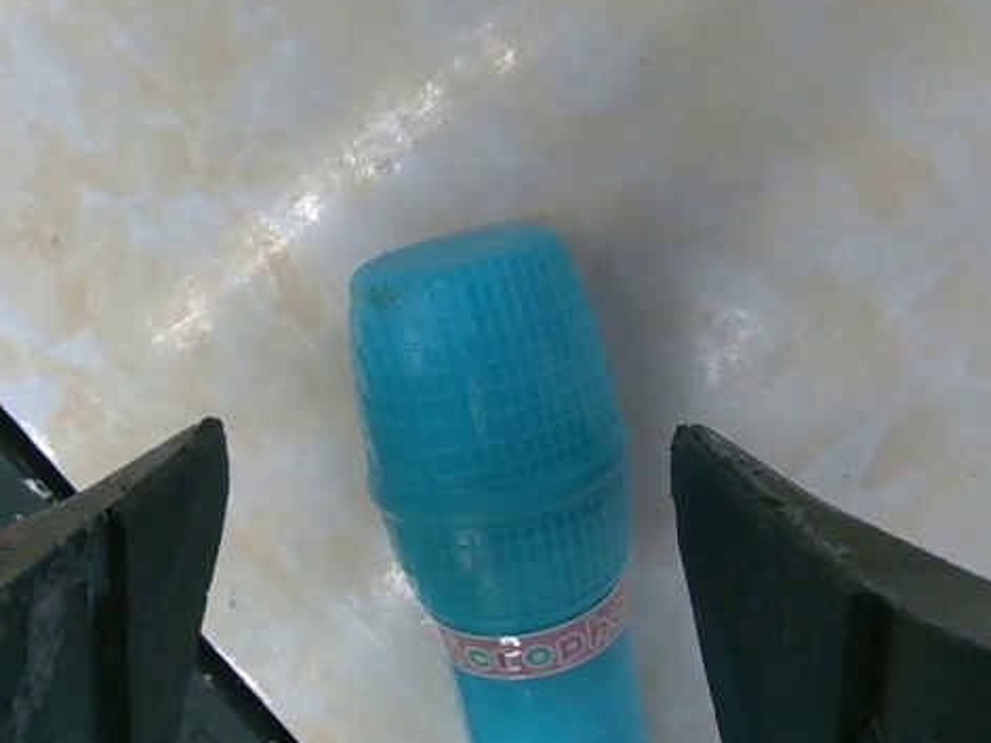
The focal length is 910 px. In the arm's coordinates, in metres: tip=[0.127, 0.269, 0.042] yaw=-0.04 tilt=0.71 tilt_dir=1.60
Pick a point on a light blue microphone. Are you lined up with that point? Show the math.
Light blue microphone: at (493, 430)
Where the gripper would land if lowered vertically: (447, 441)
Gap right in the image ≈ 0.008 m
Gap up in the image ≈ 0.005 m
Image right, in the arm's axes = (cos(yaw), sin(yaw)) = (cos(-0.04), sin(-0.04)) = (0.999, -0.040)
Image up, in the arm's axes = (-sin(yaw), cos(yaw)) = (0.040, 0.999)
Move = gap right × image right + gap up × image up = 0.008 × (0.999, -0.040) + 0.005 × (0.040, 0.999) = (0.008, 0.005) m
Target = tip + move = (0.127, 0.269) + (0.008, 0.005) = (0.135, 0.274) m
Length of the move = √(0.008² + 0.005²) = 0.009 m
Lined up (within 0.02 m)? 0.009 < 0.02, so yes
